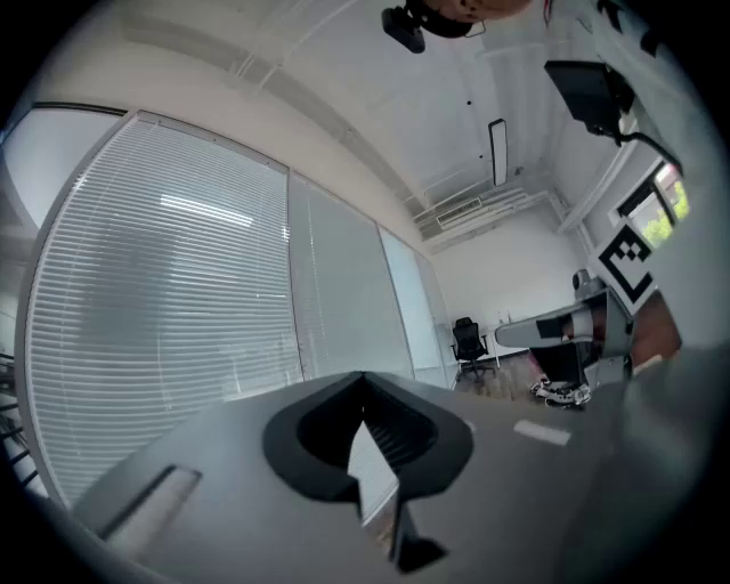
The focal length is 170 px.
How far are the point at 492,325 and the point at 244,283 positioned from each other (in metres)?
2.761

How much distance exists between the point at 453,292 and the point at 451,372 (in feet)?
4.007

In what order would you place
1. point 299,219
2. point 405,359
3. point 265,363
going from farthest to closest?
point 405,359 > point 299,219 > point 265,363

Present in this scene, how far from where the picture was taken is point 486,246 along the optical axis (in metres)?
2.297

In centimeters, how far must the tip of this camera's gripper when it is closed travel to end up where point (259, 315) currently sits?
54.0

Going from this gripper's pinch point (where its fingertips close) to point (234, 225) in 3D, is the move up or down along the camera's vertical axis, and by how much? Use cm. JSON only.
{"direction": "up", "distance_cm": 29.7}

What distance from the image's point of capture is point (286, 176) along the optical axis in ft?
2.614

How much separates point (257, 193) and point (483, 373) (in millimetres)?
2784

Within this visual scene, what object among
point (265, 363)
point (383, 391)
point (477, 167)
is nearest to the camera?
point (383, 391)

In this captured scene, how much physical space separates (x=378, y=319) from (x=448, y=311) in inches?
75.17

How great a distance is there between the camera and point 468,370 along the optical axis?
82.75 inches

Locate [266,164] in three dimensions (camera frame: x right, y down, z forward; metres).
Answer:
(-0.498, -0.661, 0.703)

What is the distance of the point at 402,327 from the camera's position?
1.234 metres

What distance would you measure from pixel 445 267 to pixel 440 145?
1762mm

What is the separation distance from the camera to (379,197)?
5.685 feet

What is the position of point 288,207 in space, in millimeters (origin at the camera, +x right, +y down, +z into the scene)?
(-363, -415, 751)

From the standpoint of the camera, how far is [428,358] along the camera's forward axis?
56.28 inches

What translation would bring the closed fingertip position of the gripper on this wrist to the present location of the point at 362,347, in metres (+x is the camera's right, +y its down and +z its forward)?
(-0.009, 0.231, 0.741)

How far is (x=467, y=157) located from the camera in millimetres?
1638

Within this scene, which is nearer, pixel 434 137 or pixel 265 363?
pixel 265 363

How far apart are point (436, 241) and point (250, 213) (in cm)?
263.8

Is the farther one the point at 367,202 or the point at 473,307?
the point at 473,307

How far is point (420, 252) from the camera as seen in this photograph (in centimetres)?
228.1

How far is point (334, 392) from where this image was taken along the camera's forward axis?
75 mm

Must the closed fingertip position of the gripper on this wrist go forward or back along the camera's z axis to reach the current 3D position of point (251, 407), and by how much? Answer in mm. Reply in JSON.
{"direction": "back", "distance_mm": 52}

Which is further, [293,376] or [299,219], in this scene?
[299,219]

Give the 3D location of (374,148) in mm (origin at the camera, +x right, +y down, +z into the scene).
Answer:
(135, -1567, 1558)
